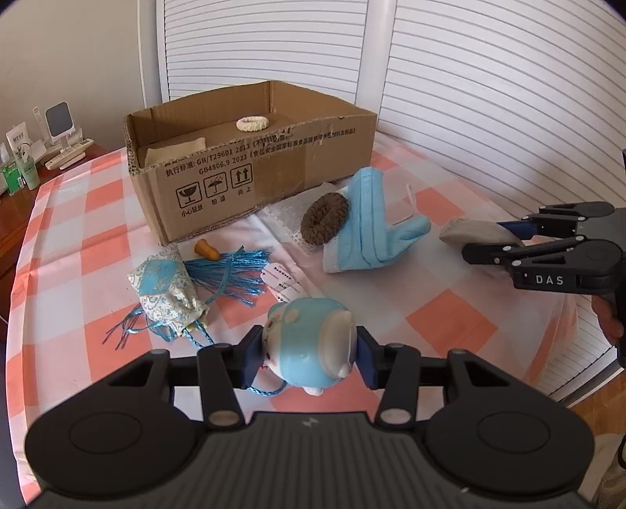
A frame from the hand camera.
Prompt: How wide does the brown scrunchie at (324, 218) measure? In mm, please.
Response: 47 mm, roughly.

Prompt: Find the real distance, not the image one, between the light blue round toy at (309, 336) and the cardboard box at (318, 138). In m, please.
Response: Best guess: 0.207 m.

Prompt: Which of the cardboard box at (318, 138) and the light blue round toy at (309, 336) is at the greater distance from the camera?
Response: The cardboard box is more distant.

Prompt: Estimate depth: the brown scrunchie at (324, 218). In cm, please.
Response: Its depth is about 22.8 cm.

